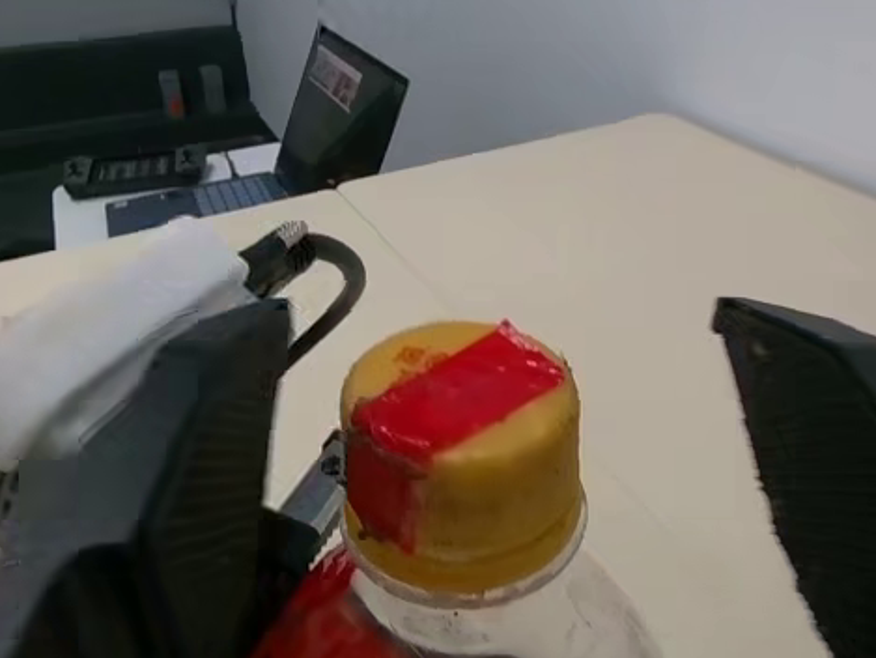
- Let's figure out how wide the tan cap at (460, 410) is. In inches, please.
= 1.0
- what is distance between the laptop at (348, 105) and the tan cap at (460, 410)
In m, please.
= 0.847
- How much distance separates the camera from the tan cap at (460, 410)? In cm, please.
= 8.2
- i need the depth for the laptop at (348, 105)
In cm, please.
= 89.9
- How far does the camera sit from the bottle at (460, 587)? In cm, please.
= 8.3
